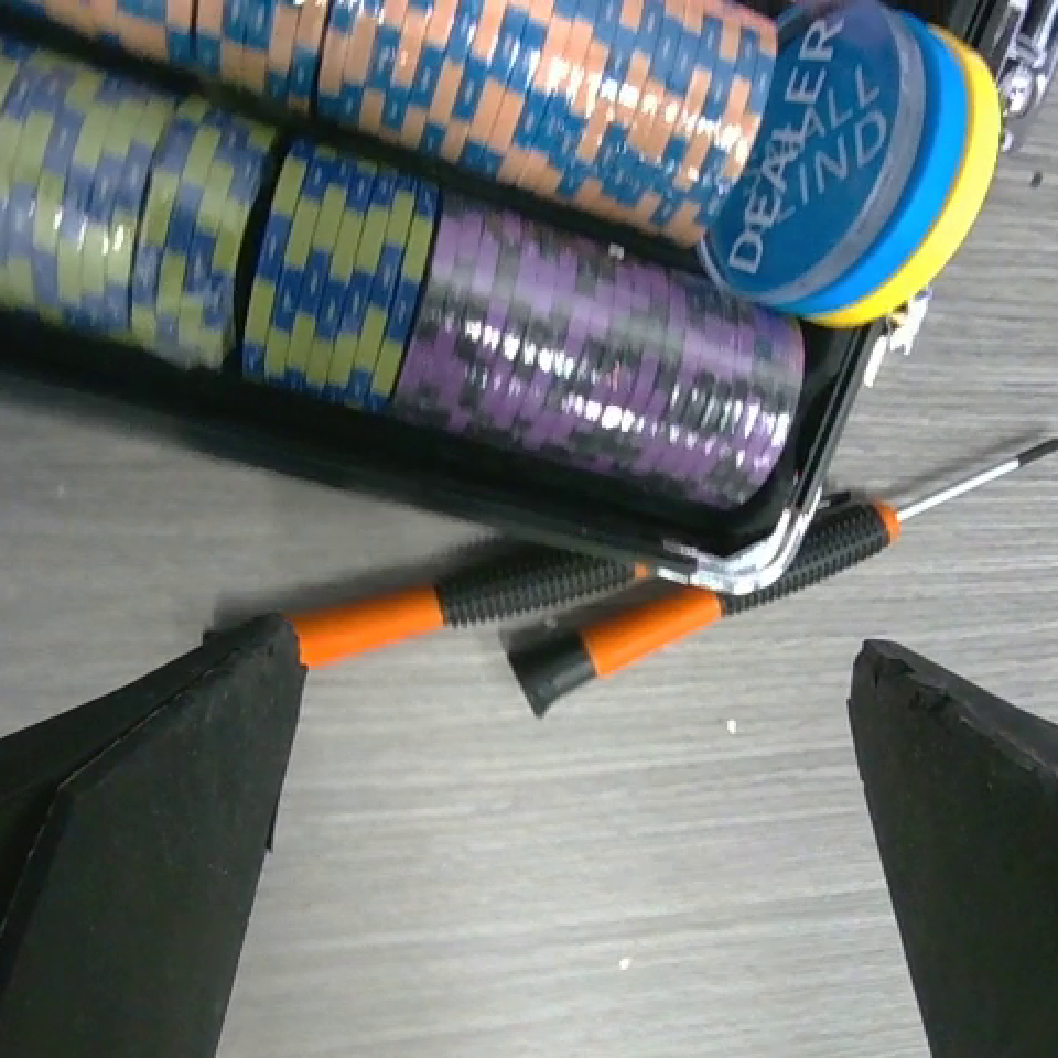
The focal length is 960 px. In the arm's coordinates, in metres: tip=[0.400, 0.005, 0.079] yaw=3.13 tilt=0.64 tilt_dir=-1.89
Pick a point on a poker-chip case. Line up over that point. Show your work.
Poker-chip case: pixel (585, 497)
Spot straight below the gripper: (517, 546)
Offset right in the image ~ 0.009 m
Offset up in the image ~ 0.016 m
Image right, in the arm's axes = (cos(yaw), sin(yaw)) = (cos(3.13), sin(3.13)) = (-1.000, 0.012)
Image up, in the arm's axes = (-sin(yaw), cos(yaw)) = (-0.012, -1.000)
Move = offset right * image right + offset up * image up = 0.009 * (-1.000, 0.012) + 0.016 * (-0.012, -1.000) = (-0.009, -0.016) m
New position = tip + move = (0.400, 0.005) + (-0.009, -0.016) = (0.391, -0.011) m
Length of the move = sqrt((-0.009)**2 + (-0.016)**2) = 0.018 m
Lined up before the move (within 0.02 m)? 0.018 < 0.02, so yes
